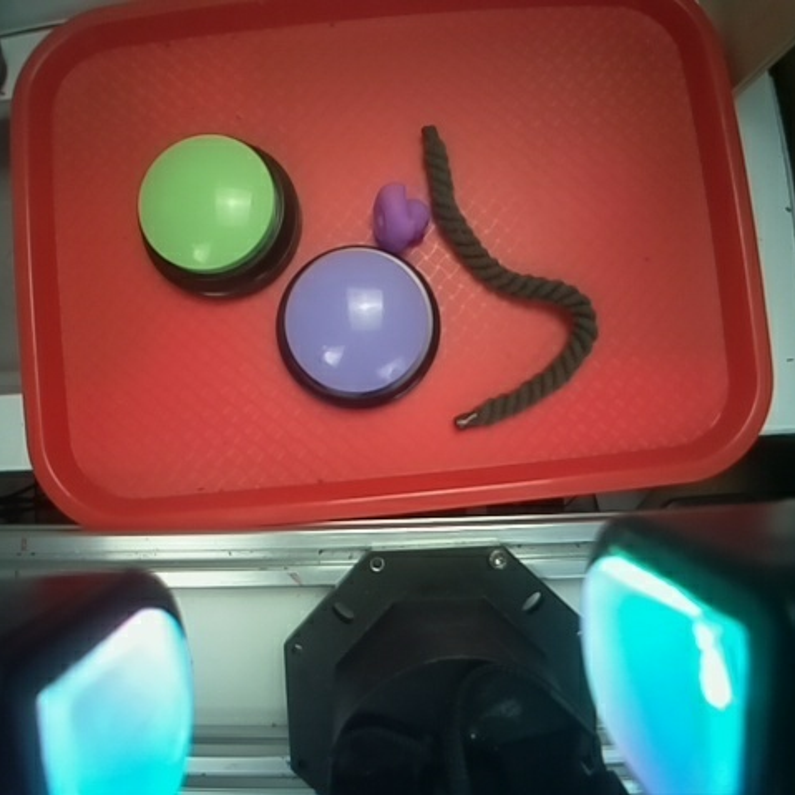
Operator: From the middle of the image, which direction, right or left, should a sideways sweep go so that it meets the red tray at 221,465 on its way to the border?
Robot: Left.
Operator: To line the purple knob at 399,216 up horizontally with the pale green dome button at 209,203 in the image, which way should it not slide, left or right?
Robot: Right.
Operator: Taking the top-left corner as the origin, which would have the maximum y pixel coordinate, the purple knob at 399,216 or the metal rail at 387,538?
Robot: The metal rail.
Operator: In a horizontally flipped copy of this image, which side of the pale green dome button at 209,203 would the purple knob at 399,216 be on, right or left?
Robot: Left.
